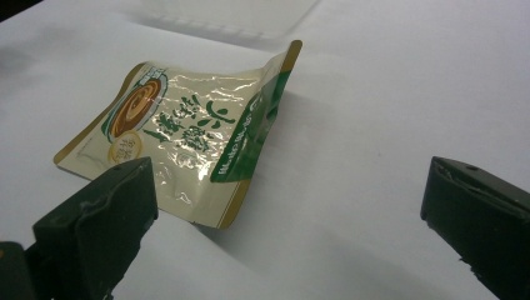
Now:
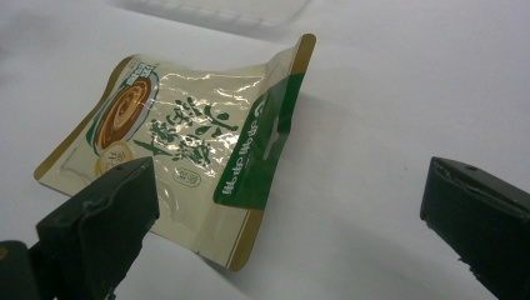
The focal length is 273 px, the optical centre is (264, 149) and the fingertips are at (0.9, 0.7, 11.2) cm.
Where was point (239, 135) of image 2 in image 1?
[235, 126]
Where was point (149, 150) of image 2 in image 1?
[156, 138]
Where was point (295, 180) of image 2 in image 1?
[281, 164]
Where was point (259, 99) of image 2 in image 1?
[254, 96]
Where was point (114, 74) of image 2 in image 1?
[128, 76]
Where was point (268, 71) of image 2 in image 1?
[263, 74]
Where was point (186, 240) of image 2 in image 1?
[185, 213]
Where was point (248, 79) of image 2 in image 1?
[245, 80]
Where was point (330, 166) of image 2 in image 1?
[313, 153]
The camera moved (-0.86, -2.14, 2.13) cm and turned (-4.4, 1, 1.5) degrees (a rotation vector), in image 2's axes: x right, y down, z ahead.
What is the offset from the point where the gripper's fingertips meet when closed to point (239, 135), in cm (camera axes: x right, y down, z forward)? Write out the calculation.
Match in image 1: (235, 126)
Lens distortion: small
Without the rotation = (235, 126) rotated by (4.4, -1, -1.5) degrees = (229, 105)
Parallax in y = 105 - 135 = -30 px
Pixels from centre = 105 - 149 = -44 px
Depth = (focal length * move down - pixels from centre * move ahead) / parallax = (273 * (-2.14) - (-44) * 2.13) / (-30) = (-584.22 - (-93.72)) / (-30) = -490.5 / (-30) = 16.4 cm
Right of the camera = (x - centre x) * depth / focal length = (239 - 264) * 16.4 / 273 = -1.5 cm
Down from the camera = (y - centre y) * depth / focal length = (135 - 149) * 16.4 / 273 = -0.8 cm
From the fingertips = (right, down, depth) - fingertips = (-1.5, -0.8, 16.4) - (0.9, 0.7, 11.2) = (-2.4, -1.5, 5.2) cm
Between the fingers? no
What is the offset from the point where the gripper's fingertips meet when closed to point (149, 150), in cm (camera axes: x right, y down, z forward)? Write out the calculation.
Match in image 1: (156, 138)
Lens distortion: small
Without the rotation = (156, 138) rotated by (4.4, -1, -1.5) degrees = (149, 120)
Parallax in y = 120 - 150 = -30 px
Pixels from centre = 120 - 149 = -29 px
Depth = (focal length * move down - pixels from centre * move ahead) / parallax = (273 * (-2.14) - (-29) * 2.13) / (-30) = (-584.22 - (-61.77)) / (-30) = -522.45 / (-30) = 17.4 cm
Right of the camera = (x - centre x) * depth / focal length = (149 - 264) * 17.4 / 273 = -7.3 cm
Down from the camera = (y - centre y) * depth / focal length = (150 - 149) * 17.4 / 273 = 0.1 cm
From the fingertips = (right, down, depth) - fingertips = (-7.3, 0.1, 17.4) - (0.9, 0.7, 11.2) = (-8.2, -0.6, 6.2) cm
Between the fingers? no
